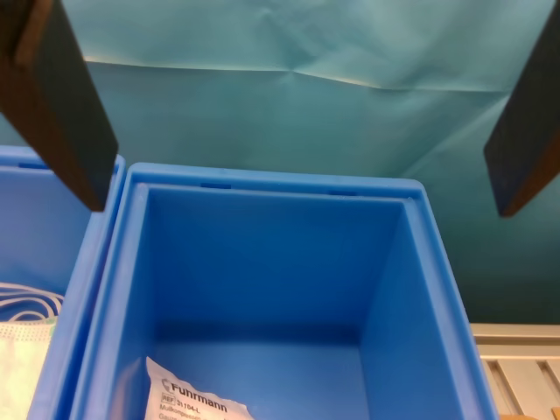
(1) Work out whether point 208,190 or point 98,318 is the more distant one.
Solution: It's point 208,190.
(2) Which is nearer to the camera, would you say: point 346,136 or point 15,268?
Solution: Looks like point 15,268.
(3) Who's closer to the camera, point 370,284 or point 468,66?
Solution: I'd say point 370,284.
(4) Judging from the image, how far is point 15,268 from point 98,318, in centimeters? Round it.
Solution: Close to 14 cm.
(5) Depth of point 286,147 from the viewer, in centimeters? Round it.
Solution: The camera is 44 cm from point 286,147.
(6) Taking depth into account, what's the distance between point 346,136 and point 370,284, in centimeters? Round it.
Solution: Close to 15 cm.
(7) How much distance lies between point 208,190 and point 468,66, point to point, in centimeters? Round it.
Solution: My estimate is 25 cm.
